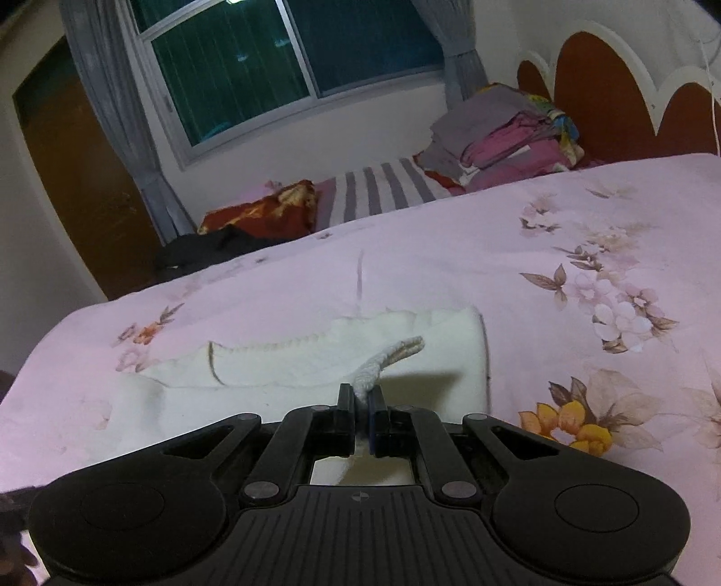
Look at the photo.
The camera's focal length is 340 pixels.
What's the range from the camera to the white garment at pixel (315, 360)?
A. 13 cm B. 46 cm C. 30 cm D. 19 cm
C
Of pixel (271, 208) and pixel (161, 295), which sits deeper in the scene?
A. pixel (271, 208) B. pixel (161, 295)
A
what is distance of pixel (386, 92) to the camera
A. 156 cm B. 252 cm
A
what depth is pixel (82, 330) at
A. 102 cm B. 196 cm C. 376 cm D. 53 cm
D
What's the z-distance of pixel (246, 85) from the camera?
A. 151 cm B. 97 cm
A
